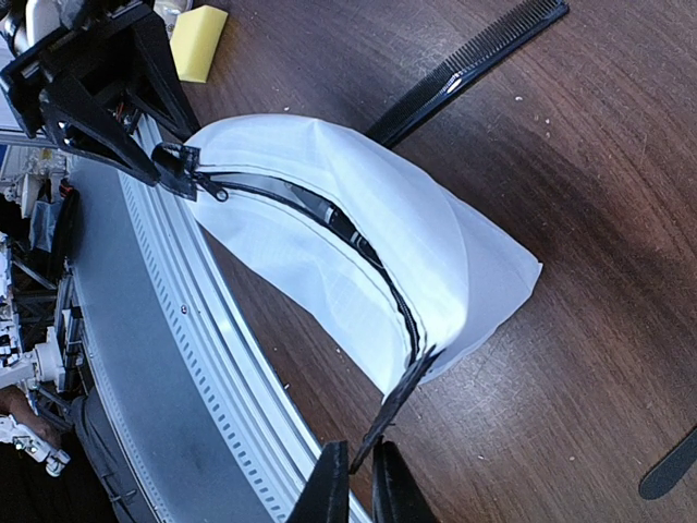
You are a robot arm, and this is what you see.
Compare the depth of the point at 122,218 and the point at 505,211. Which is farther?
The point at 122,218
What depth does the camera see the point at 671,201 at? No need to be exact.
Approx. 14 cm
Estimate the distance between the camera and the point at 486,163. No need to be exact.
Approx. 20 cm
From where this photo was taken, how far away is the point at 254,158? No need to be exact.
Approx. 17 cm
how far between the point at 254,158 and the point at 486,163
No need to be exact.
Approx. 13 cm
